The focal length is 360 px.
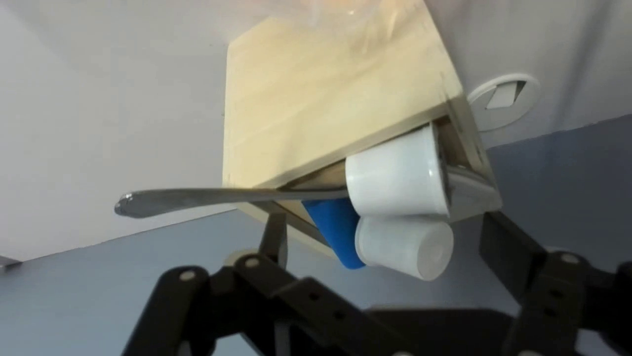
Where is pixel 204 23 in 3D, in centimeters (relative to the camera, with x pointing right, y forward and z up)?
(-8.4, 26.6, 11.5)

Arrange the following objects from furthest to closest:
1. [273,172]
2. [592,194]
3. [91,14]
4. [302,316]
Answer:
[592,194]
[91,14]
[273,172]
[302,316]

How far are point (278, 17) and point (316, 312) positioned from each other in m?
0.231

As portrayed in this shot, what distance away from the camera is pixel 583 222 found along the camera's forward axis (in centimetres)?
38.3

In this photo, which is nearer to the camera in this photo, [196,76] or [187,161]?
[196,76]

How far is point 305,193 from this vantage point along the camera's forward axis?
20.5 cm

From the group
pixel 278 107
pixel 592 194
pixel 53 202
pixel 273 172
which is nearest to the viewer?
pixel 273 172

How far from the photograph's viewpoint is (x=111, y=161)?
0.395m

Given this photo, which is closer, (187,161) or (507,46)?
(507,46)

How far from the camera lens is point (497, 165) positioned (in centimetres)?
43.8

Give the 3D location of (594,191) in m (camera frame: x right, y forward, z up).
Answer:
(0.300, 0.396, -0.012)

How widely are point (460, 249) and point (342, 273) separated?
0.136m

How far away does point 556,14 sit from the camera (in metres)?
0.291

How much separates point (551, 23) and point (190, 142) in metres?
0.348

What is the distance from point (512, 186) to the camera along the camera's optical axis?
422 millimetres

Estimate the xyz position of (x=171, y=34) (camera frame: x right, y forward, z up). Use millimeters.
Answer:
(-110, 271, 109)

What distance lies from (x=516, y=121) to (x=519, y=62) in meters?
0.099

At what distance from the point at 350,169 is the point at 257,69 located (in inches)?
4.35

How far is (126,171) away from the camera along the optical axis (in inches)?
16.32

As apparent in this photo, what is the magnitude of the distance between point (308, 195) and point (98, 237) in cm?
48.0

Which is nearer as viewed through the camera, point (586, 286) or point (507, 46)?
point (586, 286)

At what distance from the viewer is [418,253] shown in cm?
20.2

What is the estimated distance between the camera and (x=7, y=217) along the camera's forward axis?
46.9 centimetres
